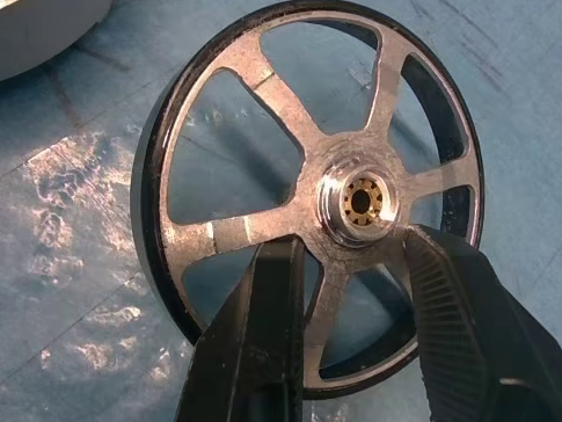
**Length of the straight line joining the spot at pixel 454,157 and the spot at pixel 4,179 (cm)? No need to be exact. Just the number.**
11

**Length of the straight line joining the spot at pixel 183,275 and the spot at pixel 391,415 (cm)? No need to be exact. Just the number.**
7

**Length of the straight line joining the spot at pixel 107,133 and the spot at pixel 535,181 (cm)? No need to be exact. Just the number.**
13

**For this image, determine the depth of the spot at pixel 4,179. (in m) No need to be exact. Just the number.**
0.11

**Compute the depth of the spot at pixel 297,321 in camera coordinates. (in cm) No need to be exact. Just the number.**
7

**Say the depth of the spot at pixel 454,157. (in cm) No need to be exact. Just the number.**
11

